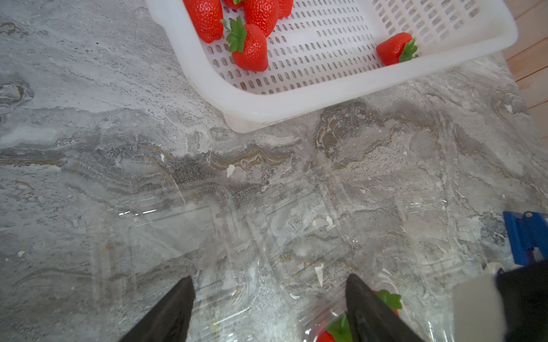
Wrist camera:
At what distance from the camera does the marble table at pixel (74, 118) appear in mm?
Approximately 162 mm.

Give me the difference in range between pixel (473, 216) and the empty clamshell container at pixel (171, 233), the first being farther. In mm, please.
Something like 107 mm.

Which is farther out, the white perforated basket at pixel (296, 106) or pixel (298, 262)?
Pixel (298, 262) is the farther one.

Which is closer to where the photo was taken from, pixel (412, 307) or pixel (228, 105)?
I'd say pixel (228, 105).

Camera-to-pixel (241, 179) range in mm?
Roughly 190 mm from the viewpoint.

